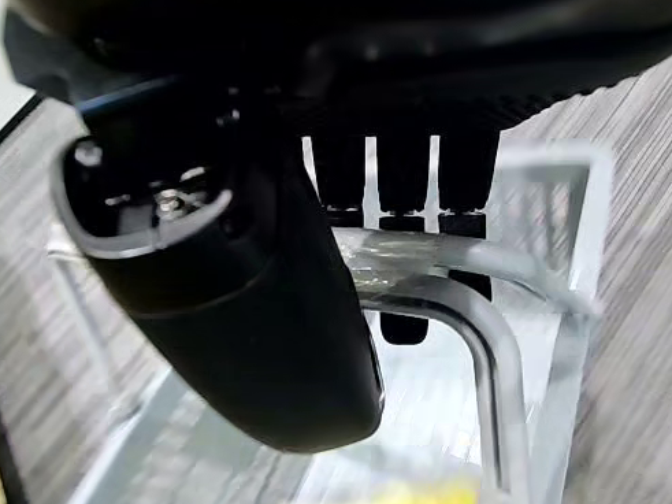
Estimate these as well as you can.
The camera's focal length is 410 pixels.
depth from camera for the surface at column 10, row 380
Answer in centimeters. I'd estimate 120.3 centimeters.
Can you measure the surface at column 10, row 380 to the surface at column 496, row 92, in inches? Roughly 59.4 inches in a straight line.
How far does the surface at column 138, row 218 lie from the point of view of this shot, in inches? The camera is 2.5 inches from the surface at column 138, row 218.
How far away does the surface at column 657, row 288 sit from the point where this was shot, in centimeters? The camera is 55.9 centimeters from the surface at column 657, row 288.
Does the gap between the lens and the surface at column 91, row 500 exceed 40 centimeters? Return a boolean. False
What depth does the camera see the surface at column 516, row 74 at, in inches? It's roughly 2.2 inches from the lens.
